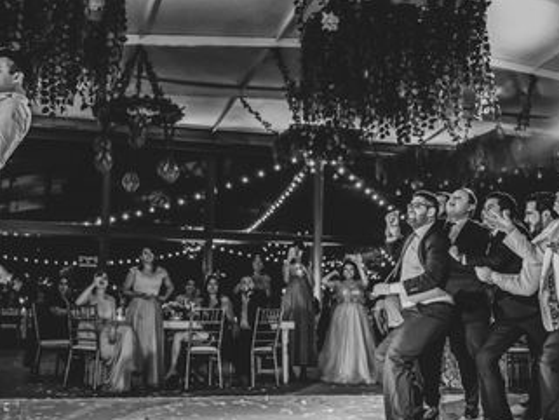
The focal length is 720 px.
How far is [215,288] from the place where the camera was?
34.2 feet

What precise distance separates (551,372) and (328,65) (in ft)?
14.4

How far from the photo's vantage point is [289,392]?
25.4 feet

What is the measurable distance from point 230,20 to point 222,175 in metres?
6.09

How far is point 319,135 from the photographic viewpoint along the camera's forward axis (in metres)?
8.45

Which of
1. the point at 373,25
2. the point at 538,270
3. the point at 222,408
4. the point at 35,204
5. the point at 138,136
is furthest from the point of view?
the point at 35,204

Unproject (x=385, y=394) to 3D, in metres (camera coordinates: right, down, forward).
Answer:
(0.67, 1.16, 4.57)

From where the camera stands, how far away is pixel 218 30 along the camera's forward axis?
9031mm

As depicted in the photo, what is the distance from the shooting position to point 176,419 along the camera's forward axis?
5.26 metres

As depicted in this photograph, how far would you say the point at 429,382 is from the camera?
5.34 metres

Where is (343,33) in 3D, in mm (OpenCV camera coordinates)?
(662, -1819, 7373)

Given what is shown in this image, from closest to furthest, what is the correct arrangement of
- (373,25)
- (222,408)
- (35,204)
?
(222,408) → (373,25) → (35,204)

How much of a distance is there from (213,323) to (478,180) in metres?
6.37

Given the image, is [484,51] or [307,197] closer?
[484,51]

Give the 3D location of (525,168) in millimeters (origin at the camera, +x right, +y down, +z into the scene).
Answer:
(4046, -695, 11902)

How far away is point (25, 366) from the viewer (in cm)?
1002

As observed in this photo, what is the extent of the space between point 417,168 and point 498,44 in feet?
12.3

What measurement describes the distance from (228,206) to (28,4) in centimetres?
793

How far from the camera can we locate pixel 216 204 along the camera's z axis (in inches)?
568

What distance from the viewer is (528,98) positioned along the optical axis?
10.8 m

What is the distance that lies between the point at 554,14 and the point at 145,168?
8.34 m

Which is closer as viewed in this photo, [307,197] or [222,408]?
[222,408]

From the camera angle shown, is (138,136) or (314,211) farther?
(314,211)
